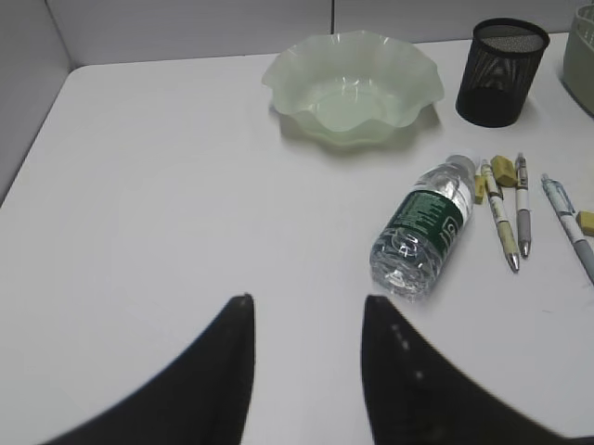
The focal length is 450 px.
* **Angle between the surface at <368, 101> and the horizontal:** 0°
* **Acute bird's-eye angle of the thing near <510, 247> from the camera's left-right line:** 86°
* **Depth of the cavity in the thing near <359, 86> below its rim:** 5.2 centimeters
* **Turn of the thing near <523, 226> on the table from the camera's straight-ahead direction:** 19°
